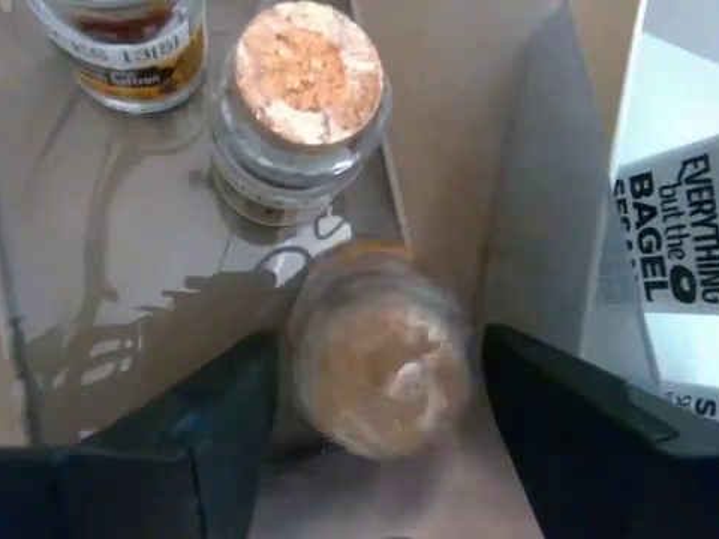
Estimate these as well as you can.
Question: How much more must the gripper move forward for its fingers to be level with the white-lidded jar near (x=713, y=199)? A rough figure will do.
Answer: Approximately 9 millimeters.

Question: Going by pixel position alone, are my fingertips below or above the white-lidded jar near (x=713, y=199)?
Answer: The fingertips appear below the white-lidded jar near (x=713, y=199) in the picture.

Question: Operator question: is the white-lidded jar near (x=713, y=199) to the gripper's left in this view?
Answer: No.

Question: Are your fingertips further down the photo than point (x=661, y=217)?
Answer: Yes.

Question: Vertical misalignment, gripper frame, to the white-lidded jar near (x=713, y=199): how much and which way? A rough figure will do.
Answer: It's 33 millimeters up.

